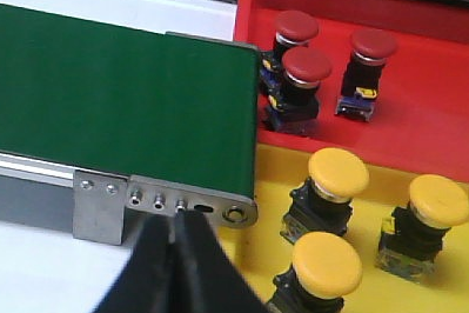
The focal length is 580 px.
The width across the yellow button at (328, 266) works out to 3.6 centimetres.
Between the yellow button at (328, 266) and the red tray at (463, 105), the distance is 31.3 centimetres.
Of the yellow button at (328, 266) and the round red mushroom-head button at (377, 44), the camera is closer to the yellow button.
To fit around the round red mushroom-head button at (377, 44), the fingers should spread 3.6 centimetres.
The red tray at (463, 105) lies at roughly 54.3 centimetres from the camera.
